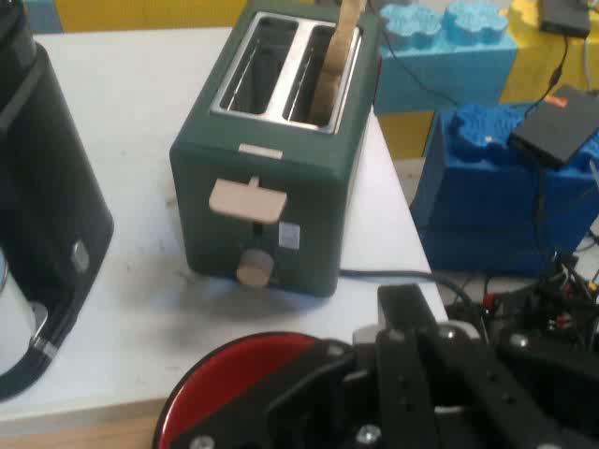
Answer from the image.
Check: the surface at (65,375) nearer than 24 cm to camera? no
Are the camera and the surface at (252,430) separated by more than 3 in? yes
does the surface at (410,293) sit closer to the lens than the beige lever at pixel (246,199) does yes
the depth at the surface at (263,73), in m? 0.530 m
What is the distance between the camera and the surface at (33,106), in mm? 386 mm
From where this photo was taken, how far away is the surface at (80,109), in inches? 25.9 in
